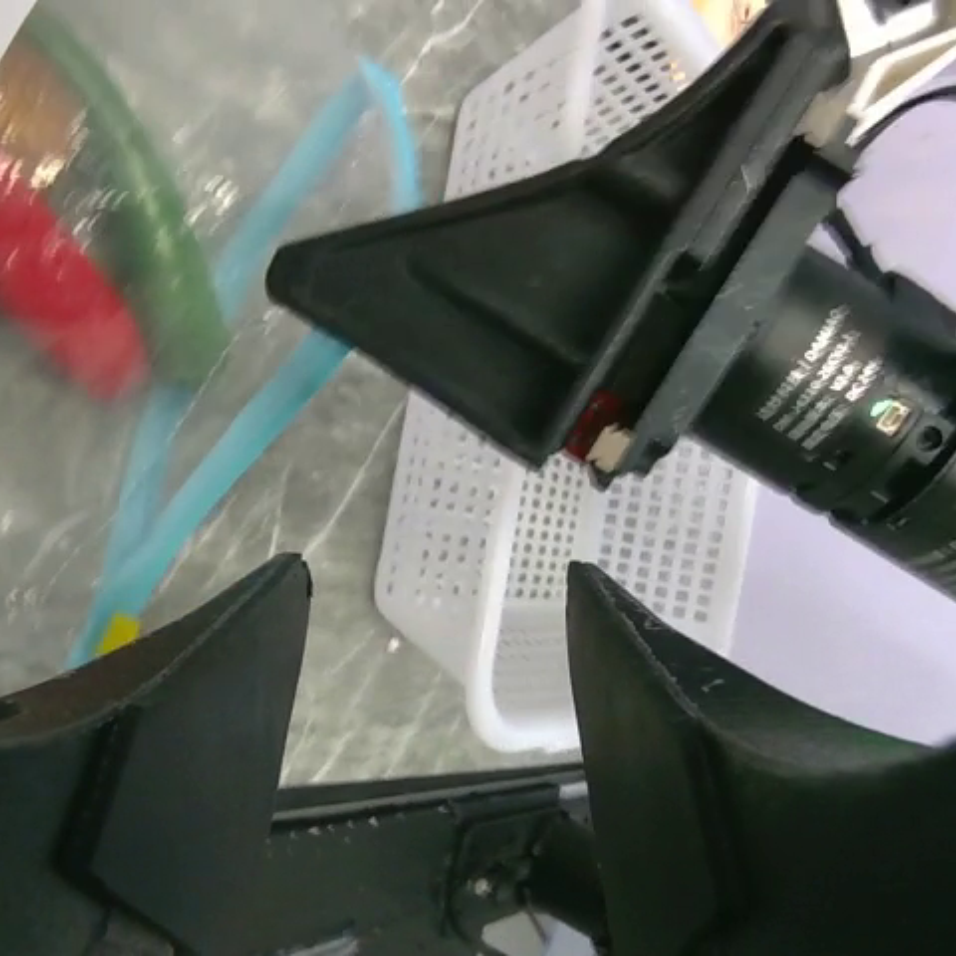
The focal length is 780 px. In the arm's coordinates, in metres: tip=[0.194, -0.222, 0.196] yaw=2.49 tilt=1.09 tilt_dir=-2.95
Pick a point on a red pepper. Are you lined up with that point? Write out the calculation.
Red pepper: at (24, 257)
Going straight down, the gripper lands at: (20, 477)
Gap right in the picture ≈ -0.007 m
Gap up in the picture ≈ 0.070 m
Picture right, in the arm's axes = (cos(yaw), sin(yaw)) = (cos(2.49), sin(2.49)) = (-0.795, 0.606)
Picture up, in the arm's axes = (-sin(yaw), cos(yaw)) = (-0.606, -0.795)
Move = gap right × picture right + gap up × picture up = -0.007 × (-0.795, 0.606) + 0.070 × (-0.606, -0.795) = (-0.037, -0.060) m
Target = tip + move = (0.194, -0.222) + (-0.037, -0.060) = (0.157, -0.282) m
Distance to move = √((-0.037)² + (-0.060)²) = 0.070 m
Lined up (within 0.02 m)? 0.070 ≥ 0.02, so no
